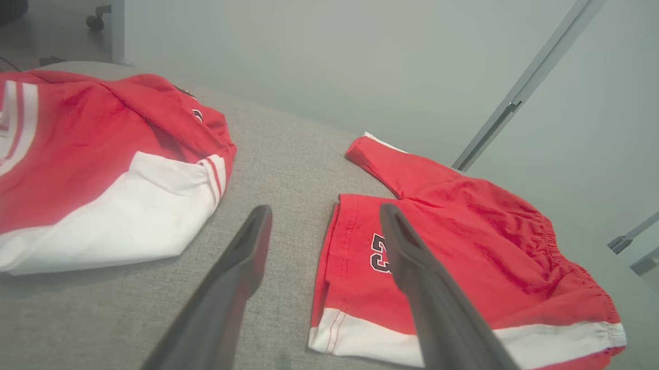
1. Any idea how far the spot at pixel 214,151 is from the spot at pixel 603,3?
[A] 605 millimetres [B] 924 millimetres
B
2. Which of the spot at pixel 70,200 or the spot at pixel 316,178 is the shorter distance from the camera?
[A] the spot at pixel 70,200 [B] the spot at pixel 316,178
A
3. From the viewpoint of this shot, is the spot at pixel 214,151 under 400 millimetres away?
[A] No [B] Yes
B
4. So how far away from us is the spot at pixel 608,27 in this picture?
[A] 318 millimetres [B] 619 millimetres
B
